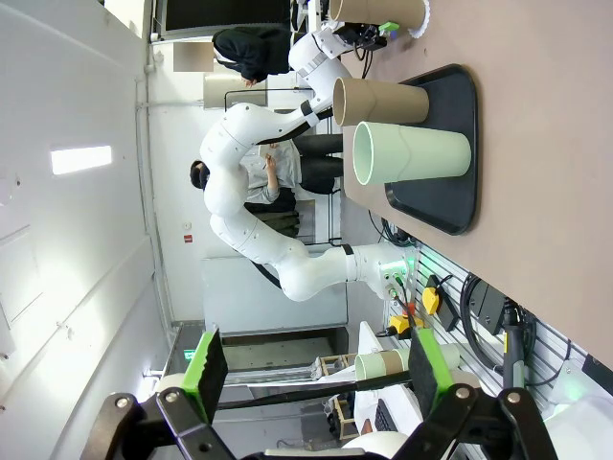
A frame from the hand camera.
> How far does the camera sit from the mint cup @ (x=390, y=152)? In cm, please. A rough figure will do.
Depth: 43cm.
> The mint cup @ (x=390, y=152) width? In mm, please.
It measures about 71mm.
